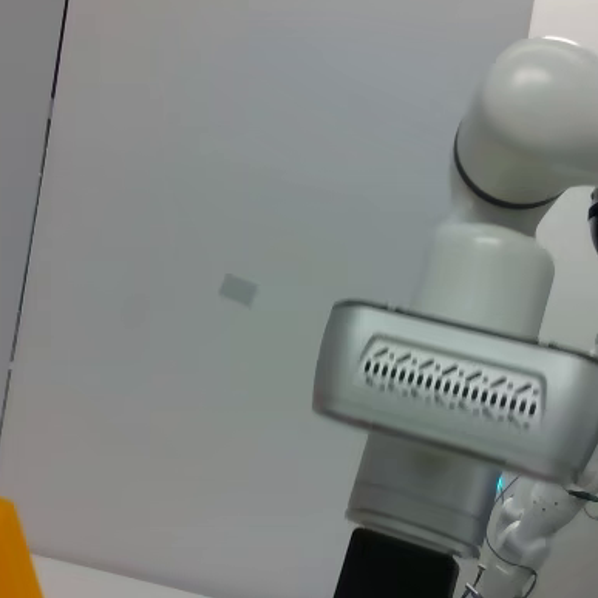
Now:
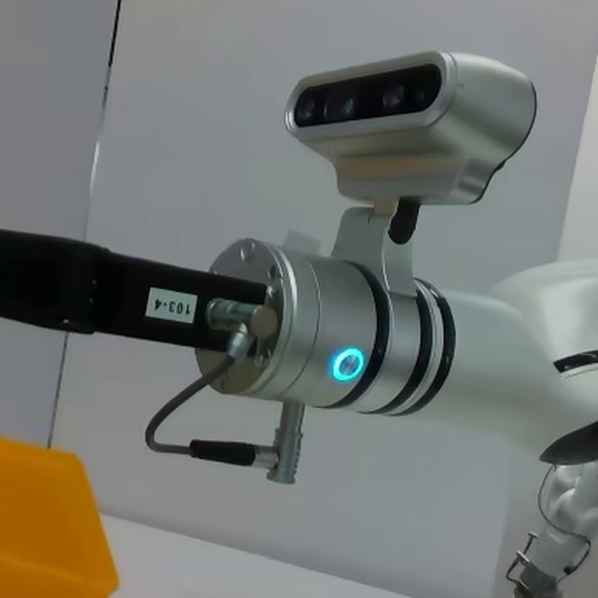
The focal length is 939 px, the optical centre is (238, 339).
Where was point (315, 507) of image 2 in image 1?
[256, 545]
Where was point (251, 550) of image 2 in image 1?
[193, 590]
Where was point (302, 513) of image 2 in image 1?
[243, 552]
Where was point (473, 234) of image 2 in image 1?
[403, 276]
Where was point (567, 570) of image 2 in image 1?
out of view
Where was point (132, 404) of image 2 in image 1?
[74, 446]
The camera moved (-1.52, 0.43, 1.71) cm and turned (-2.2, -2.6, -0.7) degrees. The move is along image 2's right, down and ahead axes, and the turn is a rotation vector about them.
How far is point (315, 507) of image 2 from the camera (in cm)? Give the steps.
In image 1: (256, 545)
Lens distortion: small
With the camera's turn undone = (256, 545) rotated by (2.2, 2.6, 0.7) degrees = (296, 508)
Disparity in x = 296 - 315 = -19 px
Pixels from centre = 296 - 238 = 58 px
Depth = (focal length · move right - pixels from centre · move ahead) / disparity = (939 · (-1.52) - 58 · 1.71) / (-19) = (-1427.28 - 99.18) / (-19) = -1526.46 / (-19) = 80.3 cm
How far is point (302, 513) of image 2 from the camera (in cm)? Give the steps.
In image 1: (243, 552)
Lens distortion: small
With the camera's turn undone = (243, 552) rotated by (2.2, 2.6, 0.7) degrees = (283, 515)
Disparity in x = 283 - 302 = -19 px
Pixels from centre = 283 - 238 = 45 px
Depth = (focal length · move right - pixels from centre · move ahead) / disparity = (939 · (-1.52) - 45 · 1.71) / (-19) = (-1427.28 - 76.95) / (-19) = -1504.23 / (-19) = 79.2 cm
